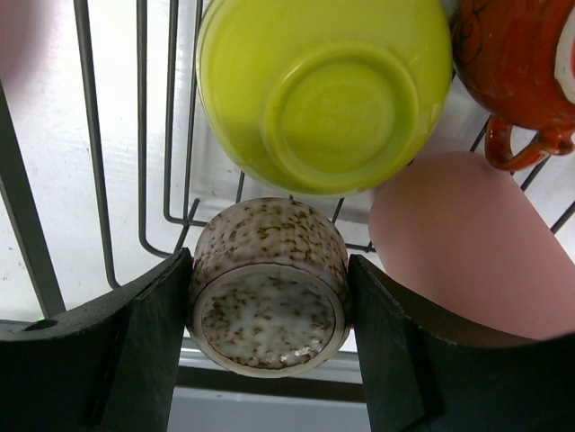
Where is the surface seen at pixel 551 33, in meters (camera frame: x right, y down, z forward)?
(0.084, -0.058, 0.110)

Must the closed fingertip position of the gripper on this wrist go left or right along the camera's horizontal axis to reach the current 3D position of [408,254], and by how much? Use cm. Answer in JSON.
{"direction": "right", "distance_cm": 6.4}

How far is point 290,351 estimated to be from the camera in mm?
140

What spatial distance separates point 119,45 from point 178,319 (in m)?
0.142

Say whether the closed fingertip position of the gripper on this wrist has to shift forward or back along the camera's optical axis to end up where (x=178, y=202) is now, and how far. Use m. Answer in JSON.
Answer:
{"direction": "forward", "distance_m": 0.085}

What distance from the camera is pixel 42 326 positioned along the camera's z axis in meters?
0.076

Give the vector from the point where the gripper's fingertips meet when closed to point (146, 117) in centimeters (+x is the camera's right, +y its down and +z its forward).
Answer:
(-7.3, -7.5, 5.0)

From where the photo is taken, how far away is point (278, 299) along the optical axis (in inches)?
5.14

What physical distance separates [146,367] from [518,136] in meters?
0.232

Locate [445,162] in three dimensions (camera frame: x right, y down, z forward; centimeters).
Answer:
(8.4, -2.9, 18.4)

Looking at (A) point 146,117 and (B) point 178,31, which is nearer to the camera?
(B) point 178,31

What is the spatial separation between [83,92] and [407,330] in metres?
0.201

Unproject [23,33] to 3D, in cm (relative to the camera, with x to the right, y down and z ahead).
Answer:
(-12.9, -9.1, 17.1)

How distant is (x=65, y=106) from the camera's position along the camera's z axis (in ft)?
0.635

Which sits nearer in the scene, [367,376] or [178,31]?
[367,376]

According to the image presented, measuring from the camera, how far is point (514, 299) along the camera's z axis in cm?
12.3

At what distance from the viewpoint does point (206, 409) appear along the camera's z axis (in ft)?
1.327

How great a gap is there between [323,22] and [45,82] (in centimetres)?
16.3

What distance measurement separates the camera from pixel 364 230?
0.252m

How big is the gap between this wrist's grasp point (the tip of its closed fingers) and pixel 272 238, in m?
0.026

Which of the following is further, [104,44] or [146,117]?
[146,117]

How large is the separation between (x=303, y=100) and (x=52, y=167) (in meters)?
0.182

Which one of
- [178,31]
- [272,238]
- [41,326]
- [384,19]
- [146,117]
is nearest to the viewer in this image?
[41,326]

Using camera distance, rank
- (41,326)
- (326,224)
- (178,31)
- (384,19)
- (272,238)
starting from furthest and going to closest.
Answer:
(178,31) > (326,224) > (272,238) > (384,19) > (41,326)

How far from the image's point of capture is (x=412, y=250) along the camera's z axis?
0.165 metres

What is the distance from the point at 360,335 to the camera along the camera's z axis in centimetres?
12.1

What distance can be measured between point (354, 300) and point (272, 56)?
8.9 centimetres
